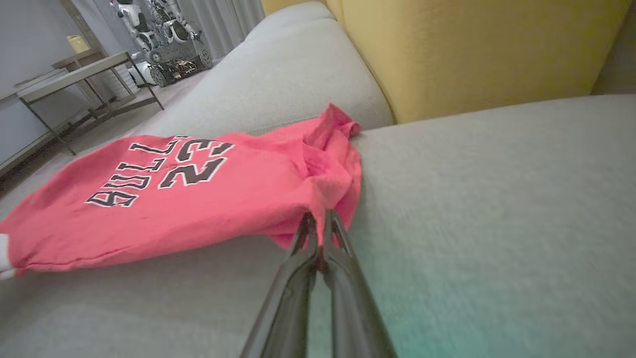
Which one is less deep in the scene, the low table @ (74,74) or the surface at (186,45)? the low table @ (74,74)
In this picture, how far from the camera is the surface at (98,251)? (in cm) 17.5 cm
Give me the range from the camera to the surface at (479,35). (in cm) 31.8 cm
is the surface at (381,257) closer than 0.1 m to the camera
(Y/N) N
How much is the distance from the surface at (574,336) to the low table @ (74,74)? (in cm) 234.4 cm
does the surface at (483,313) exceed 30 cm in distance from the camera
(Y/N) N
